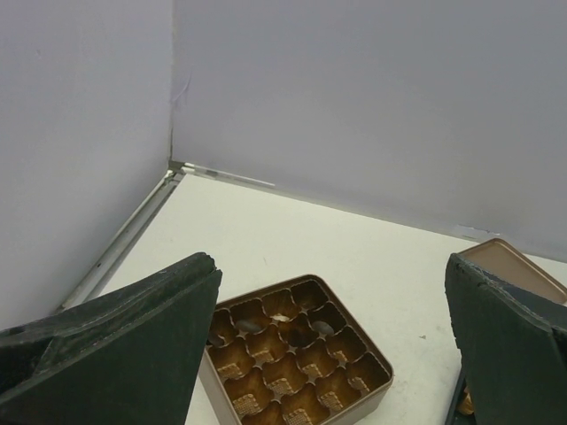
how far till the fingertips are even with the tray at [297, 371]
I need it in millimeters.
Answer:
Roughly 57 millimeters ahead of the tips.
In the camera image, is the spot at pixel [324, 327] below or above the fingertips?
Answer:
In the camera image, the spot at pixel [324, 327] is below the fingertips.
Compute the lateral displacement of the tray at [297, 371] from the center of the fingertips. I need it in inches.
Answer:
Probably 1.8 inches to the left.
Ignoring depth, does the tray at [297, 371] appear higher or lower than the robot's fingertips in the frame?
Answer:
The tray at [297, 371] is lower in the frame.
